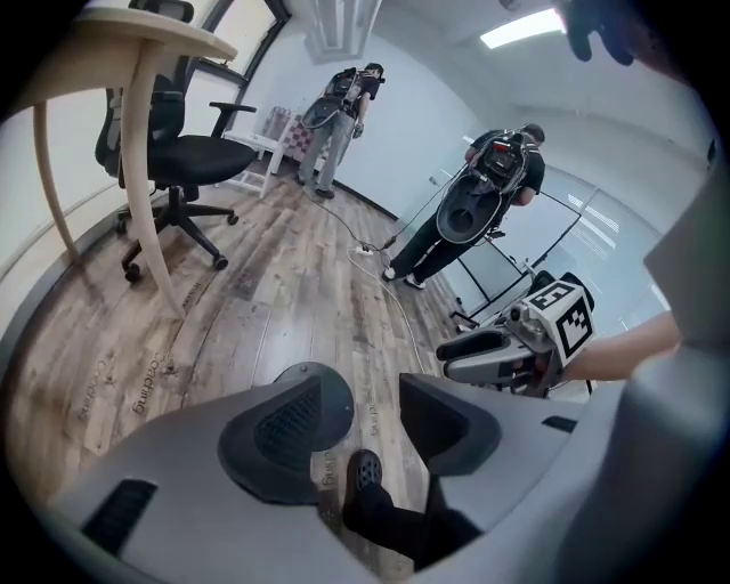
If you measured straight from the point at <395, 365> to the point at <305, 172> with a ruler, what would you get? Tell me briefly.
Going straight from the point at <395, 365> to the point at <305, 172> covers 2.27 m.
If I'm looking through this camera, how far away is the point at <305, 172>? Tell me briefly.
In this image, the depth of the point at <305, 172> is roughly 1.83 m.
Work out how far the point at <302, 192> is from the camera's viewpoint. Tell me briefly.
The depth of the point at <302, 192> is 1.77 m.
